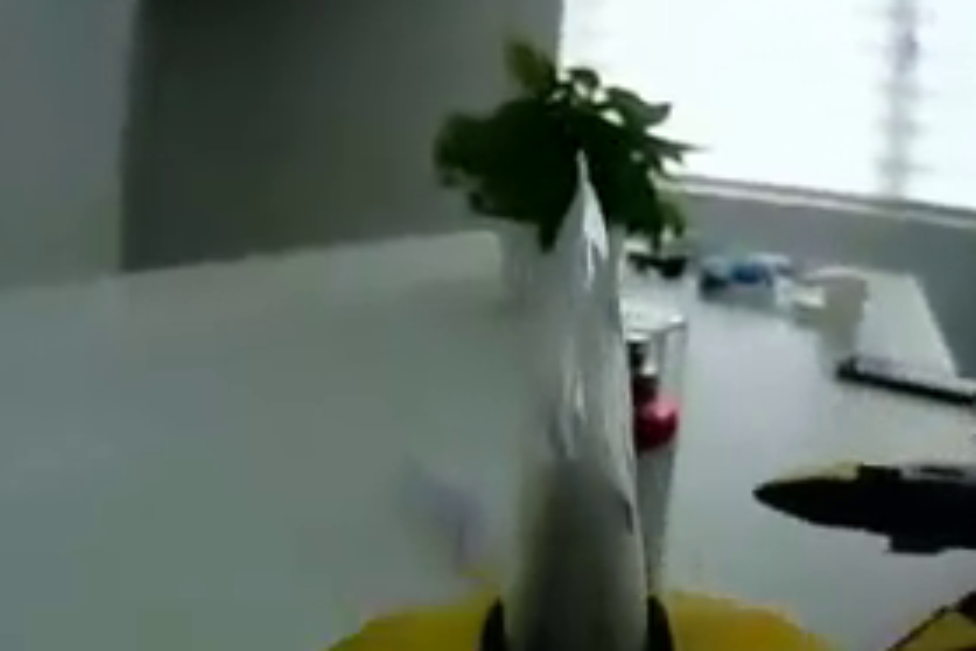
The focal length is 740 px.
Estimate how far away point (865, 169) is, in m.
2.262
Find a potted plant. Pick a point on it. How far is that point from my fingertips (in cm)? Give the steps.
Where the fingertips would meet: at (550, 543), depth ~ 12.4 cm
Potted plant: at (508, 159), depth ~ 102.1 cm
Forward = object depth - fingertip depth = 102.1 - 12.4 = 89.7 cm
Right of the fingertips ~ -7.5 cm
Down from the fingertips ~ -18.5 cm
Total distance = sqrt(forward**2 + right**2 + down**2) = sqrt(89.7**2 + (-7.5)**2 + (-18.5)**2) = 91.9 cm
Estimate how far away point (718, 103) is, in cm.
242.3
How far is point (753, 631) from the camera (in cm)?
9.1
